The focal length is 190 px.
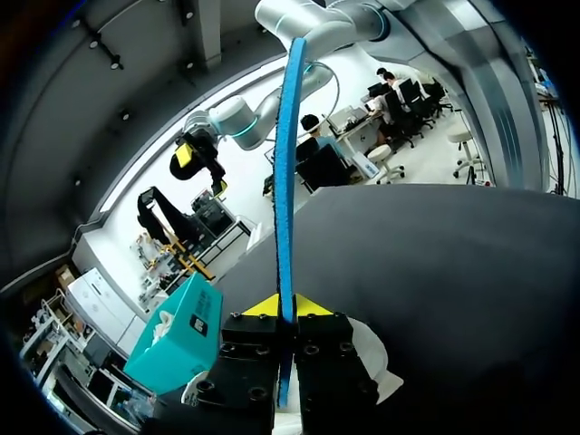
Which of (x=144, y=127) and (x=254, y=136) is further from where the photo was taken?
(x=144, y=127)

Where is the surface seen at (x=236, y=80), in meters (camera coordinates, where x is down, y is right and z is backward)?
(-2.312, -0.852, -2.403)

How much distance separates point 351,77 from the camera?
314.4cm

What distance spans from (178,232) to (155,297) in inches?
46.59

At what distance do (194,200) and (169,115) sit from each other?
1484mm

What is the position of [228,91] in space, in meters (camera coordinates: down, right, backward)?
(-2.163, -0.990, -2.533)

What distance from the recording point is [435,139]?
2.091m

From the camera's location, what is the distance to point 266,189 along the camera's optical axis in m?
2.757

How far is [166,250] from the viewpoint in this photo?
2.771 m

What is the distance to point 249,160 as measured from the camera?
296.0 centimetres

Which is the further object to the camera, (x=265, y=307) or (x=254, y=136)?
(x=254, y=136)

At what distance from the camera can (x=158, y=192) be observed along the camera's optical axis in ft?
6.400

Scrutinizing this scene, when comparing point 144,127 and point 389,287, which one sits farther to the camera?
point 144,127

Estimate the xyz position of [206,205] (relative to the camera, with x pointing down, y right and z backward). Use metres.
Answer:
(-0.239, -1.163, -2.530)

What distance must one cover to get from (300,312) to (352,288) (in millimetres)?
247

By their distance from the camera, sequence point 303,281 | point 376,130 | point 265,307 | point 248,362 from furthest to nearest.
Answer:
point 376,130, point 303,281, point 265,307, point 248,362

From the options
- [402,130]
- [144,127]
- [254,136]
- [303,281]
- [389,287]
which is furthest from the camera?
[402,130]

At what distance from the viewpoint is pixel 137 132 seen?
2089 mm

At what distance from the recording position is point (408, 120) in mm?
2513

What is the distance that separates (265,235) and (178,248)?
2.032m

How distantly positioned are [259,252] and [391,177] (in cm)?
214.3

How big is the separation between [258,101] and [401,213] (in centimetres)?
334.1

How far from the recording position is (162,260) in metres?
2.754
